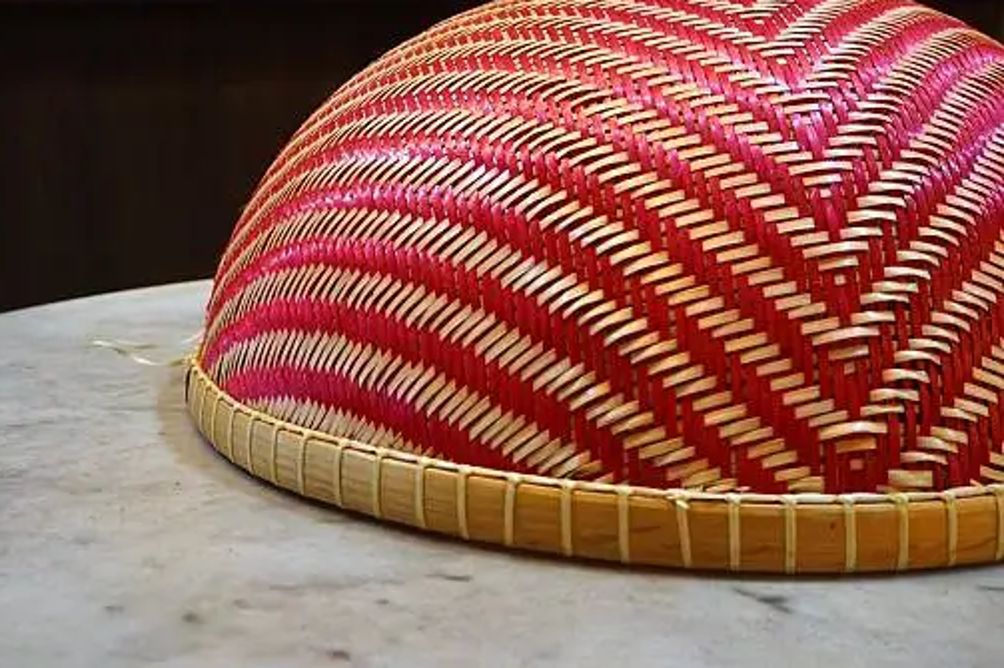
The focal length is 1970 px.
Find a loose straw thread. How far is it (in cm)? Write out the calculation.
Location: (142, 359)
Edge pixels: (92, 345), (188, 353)
Apparent span = √((188 − 92)² + (353 − 345)²) = 96 px
Real span ≈ 4.8 cm
Distance = focal length × real span ÷ apparent span = 1970 × 4.8 ÷ 96 = 98.5 cm
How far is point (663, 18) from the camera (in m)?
0.760
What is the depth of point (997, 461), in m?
0.690
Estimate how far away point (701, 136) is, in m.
0.715
